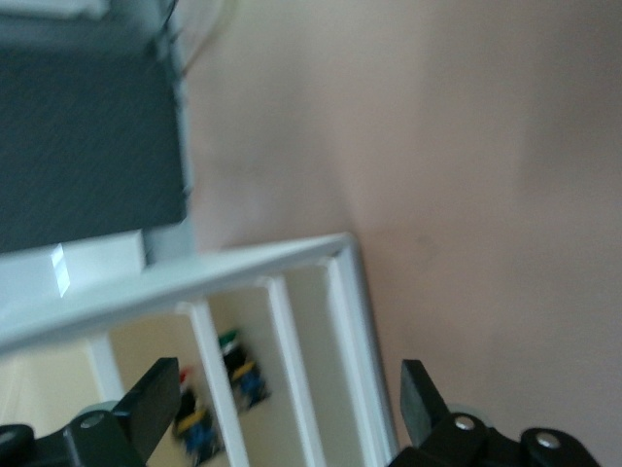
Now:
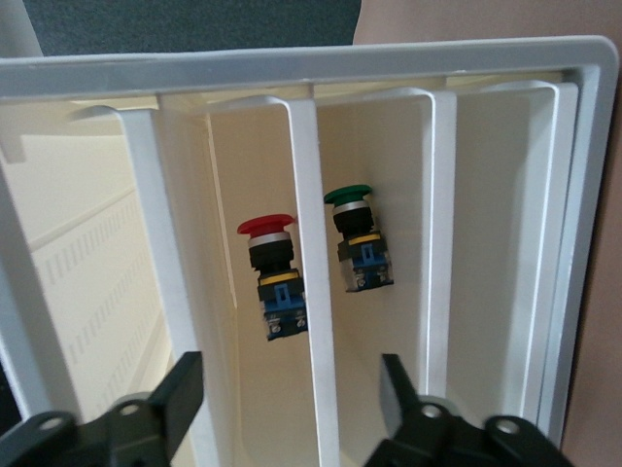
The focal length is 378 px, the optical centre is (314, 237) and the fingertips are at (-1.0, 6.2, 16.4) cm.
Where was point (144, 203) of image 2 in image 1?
[104, 387]
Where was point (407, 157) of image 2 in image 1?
[261, 308]
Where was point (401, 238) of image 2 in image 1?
[268, 359]
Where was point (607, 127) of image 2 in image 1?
[361, 270]
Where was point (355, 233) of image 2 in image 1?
[236, 367]
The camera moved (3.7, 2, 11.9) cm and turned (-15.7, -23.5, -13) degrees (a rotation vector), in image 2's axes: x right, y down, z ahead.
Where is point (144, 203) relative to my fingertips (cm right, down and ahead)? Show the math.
Same point in image 1: (104, 387)
Lens distortion: small
Without the rotation = (104, 387) rotated by (15.7, 23.5, 13) degrees = (270, 239)
Parallax in x = 270 − 144 = 126 px
Pixels from centre = 270 − 314 = -44 px
Depth = (focal length × move right − pixels from centre × move ahead) / parallax = (378 × 3.7 − (-44) × 11.9) / 126 = (1398.6 − (-523.6)) / 126 = 1922.2 / 126 = 15.3 cm
Right of the camera = (x − centre x) × depth / focal length = (144 − 314) × 15.3 / 378 = -6.9 cm
Down from the camera = (y − centre y) × depth / focal length = (203 − 237) × 15.3 / 378 = -1.4 cm
Offset = (right, down, depth) − fingertips = (-6.9, -1.4, 15.3) − (-1.0, 6.2, 16.4) = (-5.9, -7.6, -1.1) cm
Is that point where the fingertips would close? no
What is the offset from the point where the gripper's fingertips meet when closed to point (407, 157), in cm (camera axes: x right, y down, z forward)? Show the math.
Same point in image 1: (261, 308)
Lens distortion: small
Without the rotation = (261, 308) rotated by (15.7, 23.5, 13) degrees = (415, 208)
Parallax in y = 208 − 157 = 51 px
Pixels from centre = 208 − 237 = -29 px
Depth = (focal length × move down − pixels from centre × move ahead) / parallax = (378 × 2 − (-29) × 11.9) / 51 = (756 − (-345.1)) / 51 = 1101.1 / 51 = 21.6 cm
Right of the camera = (x − centre x) × depth / focal length = (407 − 314) × 21.6 / 378 = 5.3 cm
Down from the camera = (y − centre y) × depth / focal length = (157 − 237) × 21.6 / 378 = -4.6 cm
Offset = (right, down, depth) − fingertips = (5.3, -4.6, 21.6) − (-1.0, 6.2, 16.4) = (6.3, -10.8, 5.2) cm
Is that point where the fingertips would close? no
